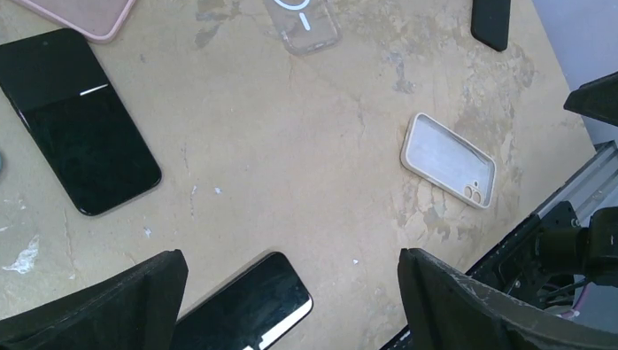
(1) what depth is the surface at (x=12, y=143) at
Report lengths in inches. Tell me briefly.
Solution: The distance from the camera to the surface at (x=12, y=143) is 11.5 in.
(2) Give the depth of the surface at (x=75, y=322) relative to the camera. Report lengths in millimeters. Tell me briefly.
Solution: The z-distance from the camera to the surface at (x=75, y=322) is 78 mm.
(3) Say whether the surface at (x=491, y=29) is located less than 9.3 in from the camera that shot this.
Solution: no
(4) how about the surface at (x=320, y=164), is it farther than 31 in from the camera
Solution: no
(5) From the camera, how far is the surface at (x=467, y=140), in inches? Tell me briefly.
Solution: The surface at (x=467, y=140) is at a depth of 20.4 in.
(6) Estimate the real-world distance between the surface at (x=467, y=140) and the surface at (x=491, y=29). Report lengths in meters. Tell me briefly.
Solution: Measured in 3D, the distance from the surface at (x=467, y=140) to the surface at (x=491, y=29) is 0.188 m.
